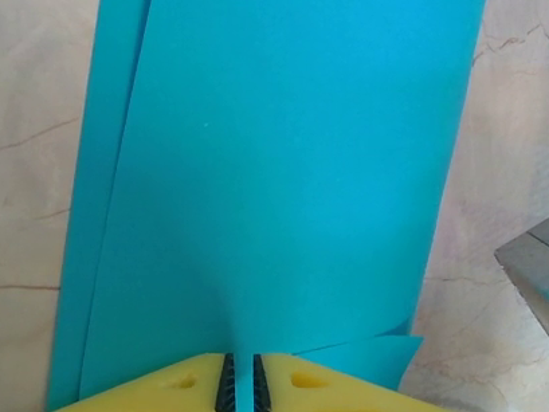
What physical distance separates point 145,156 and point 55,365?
0.105ft

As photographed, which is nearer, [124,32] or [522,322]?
[124,32]

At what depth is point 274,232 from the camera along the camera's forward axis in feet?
0.335

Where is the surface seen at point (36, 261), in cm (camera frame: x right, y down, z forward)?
(-3.1, 0.7, 6.7)

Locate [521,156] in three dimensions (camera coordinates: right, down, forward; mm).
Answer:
(80, -16, 176)

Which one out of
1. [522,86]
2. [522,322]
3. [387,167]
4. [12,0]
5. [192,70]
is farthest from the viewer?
[522,322]

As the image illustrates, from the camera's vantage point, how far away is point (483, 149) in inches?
6.11

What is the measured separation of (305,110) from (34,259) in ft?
0.185

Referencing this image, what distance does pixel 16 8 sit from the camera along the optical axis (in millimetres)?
59

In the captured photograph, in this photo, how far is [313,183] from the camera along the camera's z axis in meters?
0.107

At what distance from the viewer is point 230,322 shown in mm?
99

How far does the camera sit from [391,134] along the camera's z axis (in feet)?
0.404

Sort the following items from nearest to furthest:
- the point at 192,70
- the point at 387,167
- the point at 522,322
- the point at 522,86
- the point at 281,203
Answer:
the point at 192,70 → the point at 281,203 → the point at 387,167 → the point at 522,86 → the point at 522,322

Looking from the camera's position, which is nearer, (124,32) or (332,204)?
(124,32)

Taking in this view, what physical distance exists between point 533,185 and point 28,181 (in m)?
0.174

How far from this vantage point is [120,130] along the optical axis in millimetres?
72

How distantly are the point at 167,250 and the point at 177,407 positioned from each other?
0.024 meters

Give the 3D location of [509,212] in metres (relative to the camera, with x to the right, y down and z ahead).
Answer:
(0.077, 0.002, 0.179)

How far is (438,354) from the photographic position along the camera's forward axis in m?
0.161

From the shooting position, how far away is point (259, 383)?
0.089m

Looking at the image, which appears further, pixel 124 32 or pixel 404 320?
pixel 404 320

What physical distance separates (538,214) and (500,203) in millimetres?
38

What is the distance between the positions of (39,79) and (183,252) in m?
0.036
